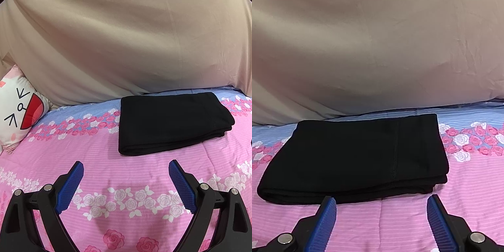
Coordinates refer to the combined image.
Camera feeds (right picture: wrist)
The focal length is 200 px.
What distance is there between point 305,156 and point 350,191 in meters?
0.116

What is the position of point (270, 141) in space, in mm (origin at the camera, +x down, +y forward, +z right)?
(37, 497, -294)

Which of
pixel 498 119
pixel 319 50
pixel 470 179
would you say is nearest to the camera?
pixel 470 179

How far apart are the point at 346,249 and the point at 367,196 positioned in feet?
0.288

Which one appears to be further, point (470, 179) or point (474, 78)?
point (474, 78)

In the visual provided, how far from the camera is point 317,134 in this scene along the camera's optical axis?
0.401m

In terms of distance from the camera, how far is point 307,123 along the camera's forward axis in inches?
17.92

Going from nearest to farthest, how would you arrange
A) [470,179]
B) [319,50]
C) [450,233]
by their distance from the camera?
[450,233] → [470,179] → [319,50]

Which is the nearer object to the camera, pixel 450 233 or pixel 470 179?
pixel 450 233

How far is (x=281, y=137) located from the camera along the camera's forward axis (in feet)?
1.676

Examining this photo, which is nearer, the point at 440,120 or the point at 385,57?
the point at 385,57

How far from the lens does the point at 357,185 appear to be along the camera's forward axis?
0.890 feet

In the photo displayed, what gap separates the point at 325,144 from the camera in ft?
1.191

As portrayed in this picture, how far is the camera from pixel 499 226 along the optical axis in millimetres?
213

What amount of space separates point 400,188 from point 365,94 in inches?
9.49

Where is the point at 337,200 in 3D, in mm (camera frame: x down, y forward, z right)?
(111, 285, -62)

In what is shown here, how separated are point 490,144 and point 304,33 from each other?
1.445 feet

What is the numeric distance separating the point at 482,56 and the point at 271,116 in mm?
580

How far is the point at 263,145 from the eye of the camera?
48.3cm

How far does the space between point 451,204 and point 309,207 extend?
0.218 meters

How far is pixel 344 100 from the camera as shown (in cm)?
47.5

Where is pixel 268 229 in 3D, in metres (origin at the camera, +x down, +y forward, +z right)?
(0.154, 0.246, -0.169)

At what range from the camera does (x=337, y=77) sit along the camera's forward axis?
16.44 inches
